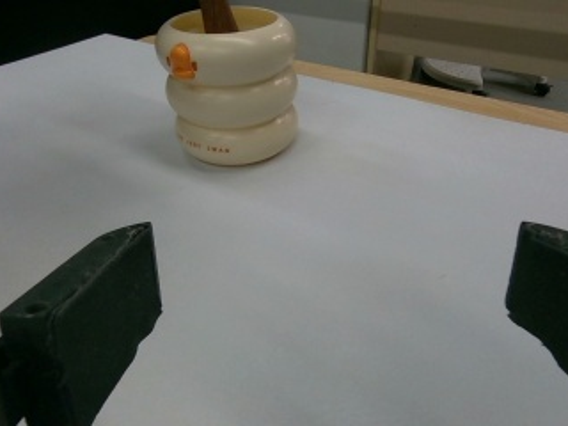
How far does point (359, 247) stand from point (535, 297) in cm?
15.9

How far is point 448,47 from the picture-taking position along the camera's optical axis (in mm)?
1297

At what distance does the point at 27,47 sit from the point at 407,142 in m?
0.820

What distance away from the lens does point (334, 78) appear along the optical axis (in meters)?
0.483

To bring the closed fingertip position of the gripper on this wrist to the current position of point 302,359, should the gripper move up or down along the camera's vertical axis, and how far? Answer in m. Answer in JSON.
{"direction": "down", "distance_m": 0.062}

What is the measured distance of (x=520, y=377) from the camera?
6.78 inches

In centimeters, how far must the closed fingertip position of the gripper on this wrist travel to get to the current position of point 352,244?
13.4

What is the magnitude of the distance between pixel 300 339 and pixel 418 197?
0.466 feet

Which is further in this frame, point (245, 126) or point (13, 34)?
point (13, 34)

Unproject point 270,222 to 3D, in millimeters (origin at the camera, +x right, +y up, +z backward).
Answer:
(-9, -7, -260)

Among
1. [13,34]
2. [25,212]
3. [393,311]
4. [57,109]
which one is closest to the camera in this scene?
[393,311]

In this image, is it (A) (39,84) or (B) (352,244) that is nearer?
(B) (352,244)

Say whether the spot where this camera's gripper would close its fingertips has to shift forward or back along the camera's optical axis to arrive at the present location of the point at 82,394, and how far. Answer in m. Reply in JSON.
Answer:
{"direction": "back", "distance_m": 0.046}

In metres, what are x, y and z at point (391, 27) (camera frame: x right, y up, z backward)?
(0.386, 0.666, -1.364)

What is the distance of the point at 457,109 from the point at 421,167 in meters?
0.122

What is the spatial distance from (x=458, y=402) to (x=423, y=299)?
0.182 ft

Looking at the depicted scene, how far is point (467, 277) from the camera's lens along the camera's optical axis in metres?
0.217

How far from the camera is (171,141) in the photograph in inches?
13.75

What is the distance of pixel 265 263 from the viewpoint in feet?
0.762

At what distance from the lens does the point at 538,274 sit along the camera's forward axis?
7.9 centimetres

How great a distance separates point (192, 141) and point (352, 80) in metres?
0.259

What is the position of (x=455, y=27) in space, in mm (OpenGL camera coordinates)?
(568, 615, -1249)

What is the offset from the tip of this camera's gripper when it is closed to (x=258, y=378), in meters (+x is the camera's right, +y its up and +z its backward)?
(-0.025, -0.068, -0.065)

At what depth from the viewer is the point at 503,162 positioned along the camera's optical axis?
30.6cm

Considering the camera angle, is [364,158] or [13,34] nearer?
[364,158]

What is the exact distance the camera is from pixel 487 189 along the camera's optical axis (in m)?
0.280

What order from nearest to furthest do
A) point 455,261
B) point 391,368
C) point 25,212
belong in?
point 391,368 → point 455,261 → point 25,212
